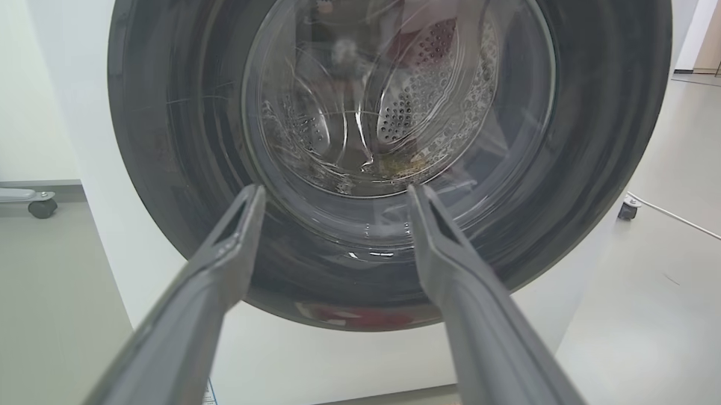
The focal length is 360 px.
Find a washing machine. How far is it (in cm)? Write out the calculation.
Pixel: (330, 49)
Opposite edges: (78, 157), (639, 157)
Span in the image = 639 - 78 = 561 px
True span: about 55.7 cm
Distance from the camera = focal length * true span / span in the image = 360 * 55.7 / 561 = 35.7 cm
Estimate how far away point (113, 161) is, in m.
0.332
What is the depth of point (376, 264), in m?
0.406
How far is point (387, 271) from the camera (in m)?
0.407
